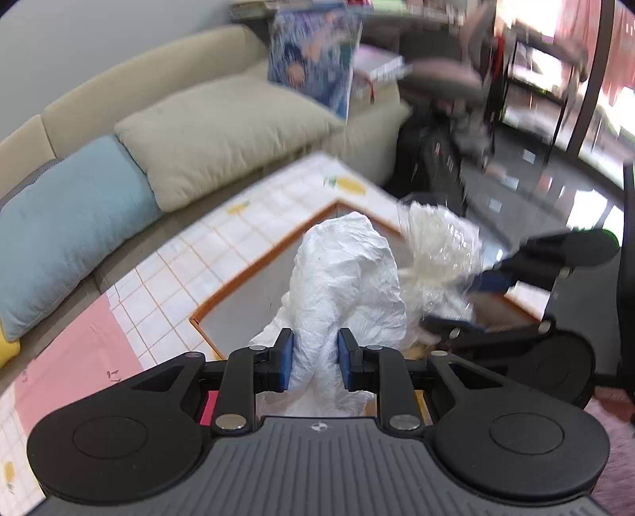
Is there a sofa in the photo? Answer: Yes, there is a beige sofa in the background.
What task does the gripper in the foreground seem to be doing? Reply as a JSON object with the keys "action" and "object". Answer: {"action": "gripping and handling", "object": "crumpled white material"}
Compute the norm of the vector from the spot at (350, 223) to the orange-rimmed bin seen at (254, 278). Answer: 0.158m
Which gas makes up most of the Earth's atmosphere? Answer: Nitrogen
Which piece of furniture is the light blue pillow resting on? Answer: The light blue pillow is resting on the beige sofa.
